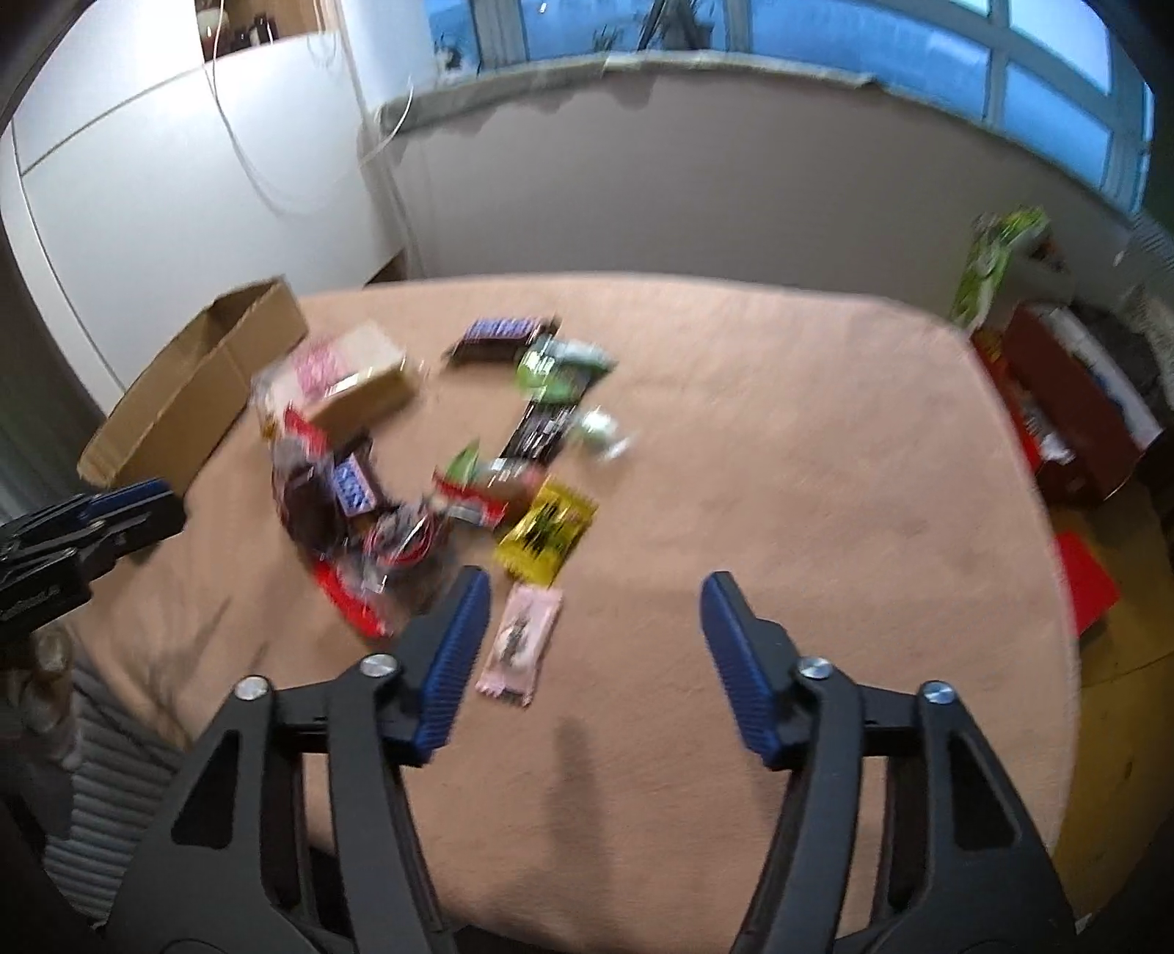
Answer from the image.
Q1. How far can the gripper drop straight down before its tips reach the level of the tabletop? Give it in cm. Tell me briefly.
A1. The tool tip's height over the tabletop is 5.4 centimetres.

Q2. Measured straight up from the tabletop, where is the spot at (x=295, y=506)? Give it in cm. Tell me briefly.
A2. Relative to the tabletop, the height of the spot at (x=295, y=506) is 3.6 centimetres.

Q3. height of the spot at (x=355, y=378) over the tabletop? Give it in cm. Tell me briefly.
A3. The spot at (x=355, y=378) is 2.9 centimetres above the tabletop.

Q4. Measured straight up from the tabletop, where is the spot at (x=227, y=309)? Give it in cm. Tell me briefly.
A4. The spot at (x=227, y=309) is 4.6 centimetres above the tabletop.

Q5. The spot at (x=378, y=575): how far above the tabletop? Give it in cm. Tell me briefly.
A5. Measured up from the tabletop, the spot at (x=378, y=575) is at 2.6 centimetres.

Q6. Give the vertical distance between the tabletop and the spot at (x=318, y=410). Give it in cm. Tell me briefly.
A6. Measured up from the tabletop, the spot at (x=318, y=410) is at 2.8 centimetres.

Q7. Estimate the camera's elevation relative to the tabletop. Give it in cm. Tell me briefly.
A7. The camera is 17.7 centimetres above the tabletop.

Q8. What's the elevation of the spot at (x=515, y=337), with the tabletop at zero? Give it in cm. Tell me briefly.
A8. Measured up from the tabletop, the spot at (x=515, y=337) is at 1.8 centimetres.

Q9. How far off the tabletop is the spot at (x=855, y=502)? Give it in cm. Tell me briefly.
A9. Relative to the tabletop, the height of the spot at (x=855, y=502) is 0.0 centimetres.

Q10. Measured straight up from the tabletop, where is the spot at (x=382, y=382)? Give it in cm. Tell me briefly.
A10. The spot at (x=382, y=382) is 2.0 centimetres above the tabletop.

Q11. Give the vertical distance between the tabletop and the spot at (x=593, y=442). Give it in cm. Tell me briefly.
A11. Relative to the tabletop, the height of the spot at (x=593, y=442) is 0.0 centimetres.

